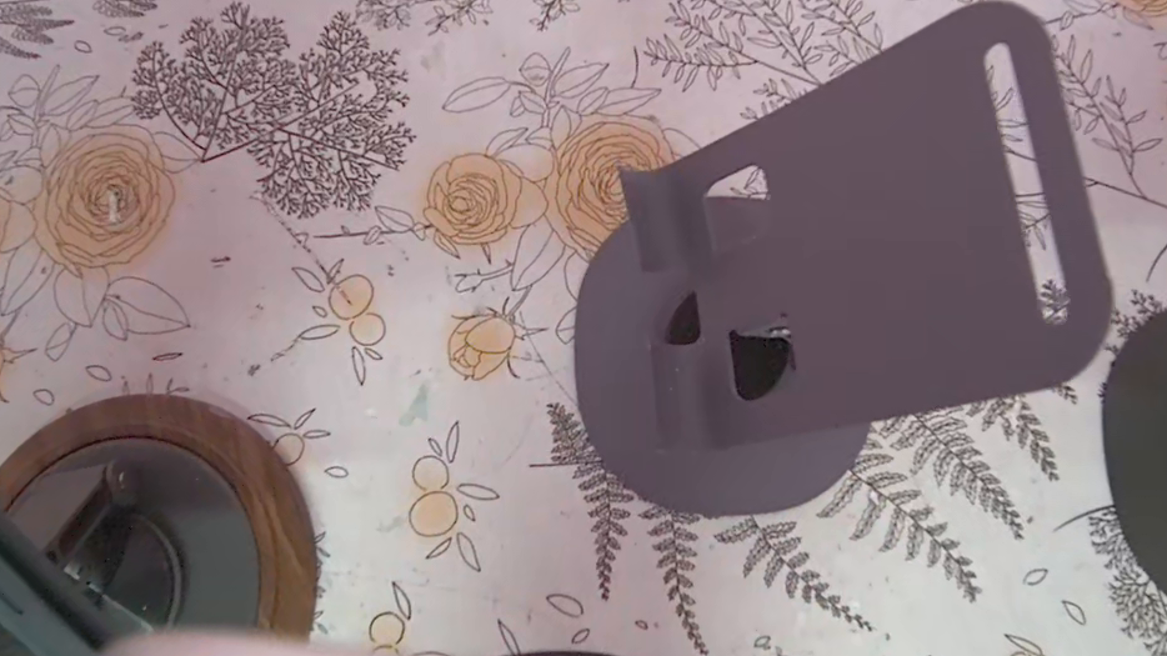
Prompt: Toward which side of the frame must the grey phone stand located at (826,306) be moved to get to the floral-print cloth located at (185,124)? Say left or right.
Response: left

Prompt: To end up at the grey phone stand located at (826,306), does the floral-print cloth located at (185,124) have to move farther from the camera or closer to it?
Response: closer

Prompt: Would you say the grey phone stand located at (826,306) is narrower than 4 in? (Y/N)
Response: Y

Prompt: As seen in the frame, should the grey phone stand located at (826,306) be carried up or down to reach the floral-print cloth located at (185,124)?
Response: up

